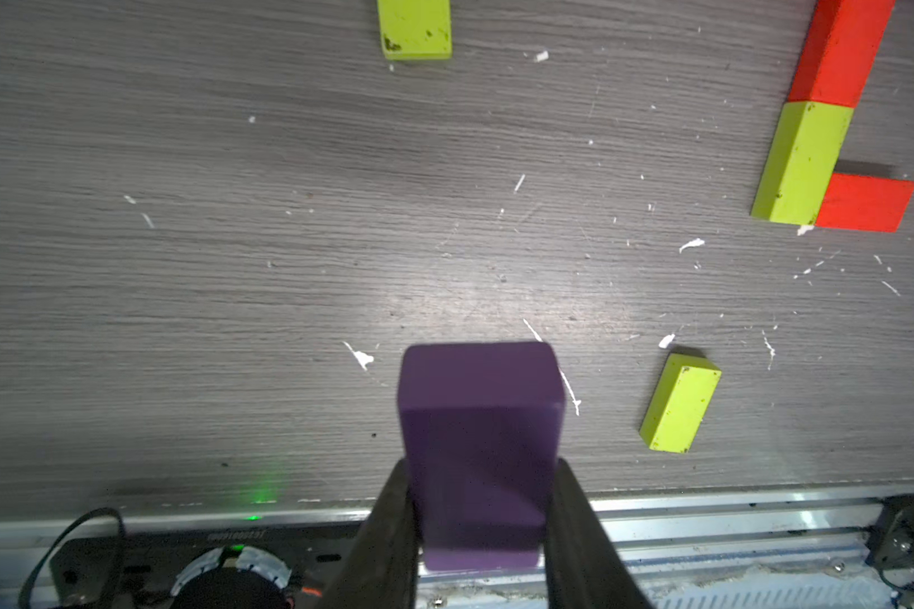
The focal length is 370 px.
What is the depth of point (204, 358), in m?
0.205
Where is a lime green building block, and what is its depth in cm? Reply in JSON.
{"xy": [813, 124], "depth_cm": 19.3}
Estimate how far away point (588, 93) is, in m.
0.190
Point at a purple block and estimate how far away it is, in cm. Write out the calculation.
Position in the image: (482, 398)
Edges: (406, 458), (556, 454)
Apparent span = √((556 − 406)² + (458 − 454)²) = 150 px
True span ≈ 2.9 cm
Depth = focal length × true span ÷ apparent span = 370 × 2.9 ÷ 150 = 7.2 cm
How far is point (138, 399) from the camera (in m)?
0.207
